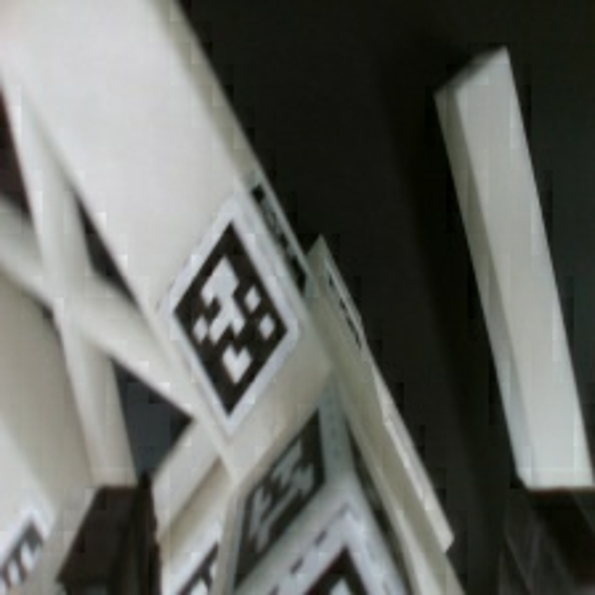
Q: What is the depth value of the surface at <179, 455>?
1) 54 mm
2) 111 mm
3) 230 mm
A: 2)
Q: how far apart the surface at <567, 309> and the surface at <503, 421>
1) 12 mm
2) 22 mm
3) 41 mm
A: 3)
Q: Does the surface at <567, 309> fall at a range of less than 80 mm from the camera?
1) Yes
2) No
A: 2)
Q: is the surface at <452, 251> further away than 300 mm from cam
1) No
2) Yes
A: 1)
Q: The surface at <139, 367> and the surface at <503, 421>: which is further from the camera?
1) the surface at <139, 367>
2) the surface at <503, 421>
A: 2)
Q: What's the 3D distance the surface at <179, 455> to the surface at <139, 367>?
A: 17 mm
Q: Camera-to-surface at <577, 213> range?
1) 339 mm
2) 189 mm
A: 2)
